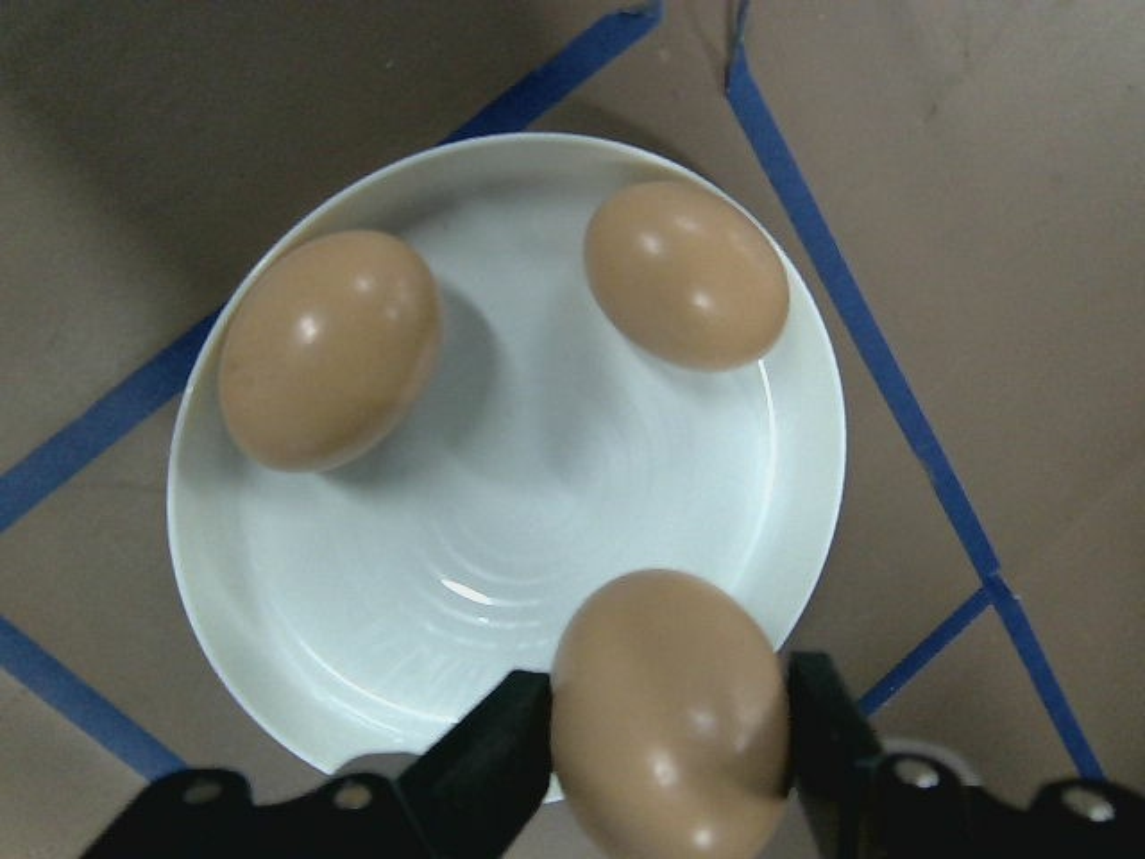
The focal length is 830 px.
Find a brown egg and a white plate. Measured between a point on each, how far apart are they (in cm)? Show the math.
Brown egg: pixel (671, 707), depth: about 12.9 cm
White plate: pixel (360, 593), depth: about 22.4 cm
Gap in the image plane: about 7.4 cm
Depth gap = 22.4 - 12.9 = 9.5 cm
Distance = sqrt(gap in the image plane^2 + depth gap^2) = sqrt(7.4^2 + 9.5^2) = 12.0 cm
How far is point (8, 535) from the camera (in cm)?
19.7
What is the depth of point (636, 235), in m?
0.202
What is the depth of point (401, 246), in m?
0.195
